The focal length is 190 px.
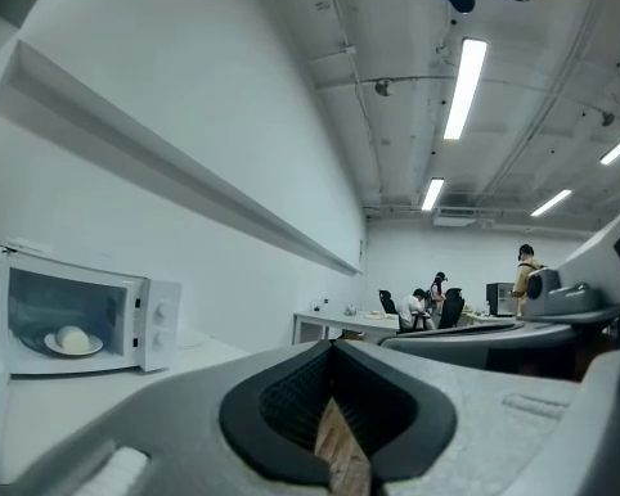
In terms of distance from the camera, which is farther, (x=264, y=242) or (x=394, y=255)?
(x=394, y=255)

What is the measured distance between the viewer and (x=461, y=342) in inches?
2.67

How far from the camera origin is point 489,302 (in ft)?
6.686

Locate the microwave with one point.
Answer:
(139,324)

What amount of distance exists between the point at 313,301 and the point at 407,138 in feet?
8.775

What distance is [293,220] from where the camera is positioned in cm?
152.2

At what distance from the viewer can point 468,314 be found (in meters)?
2.436

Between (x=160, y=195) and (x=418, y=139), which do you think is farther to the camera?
(x=418, y=139)

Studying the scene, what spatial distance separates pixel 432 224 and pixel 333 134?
340.7 cm

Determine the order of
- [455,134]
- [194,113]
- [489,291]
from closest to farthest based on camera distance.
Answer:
[194,113], [455,134], [489,291]

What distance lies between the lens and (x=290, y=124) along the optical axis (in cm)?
135.2

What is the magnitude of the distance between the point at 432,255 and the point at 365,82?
12.780ft

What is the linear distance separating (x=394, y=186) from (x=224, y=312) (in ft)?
12.531

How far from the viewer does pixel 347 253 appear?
3.214 meters

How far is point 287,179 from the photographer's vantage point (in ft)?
4.573

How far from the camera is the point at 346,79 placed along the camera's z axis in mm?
1581

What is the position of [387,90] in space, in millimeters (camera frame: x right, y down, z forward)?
(681, -1467, 1405)

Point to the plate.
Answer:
(93, 346)

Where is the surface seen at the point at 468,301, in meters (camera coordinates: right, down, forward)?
(3.497, 1.217, 3.411)
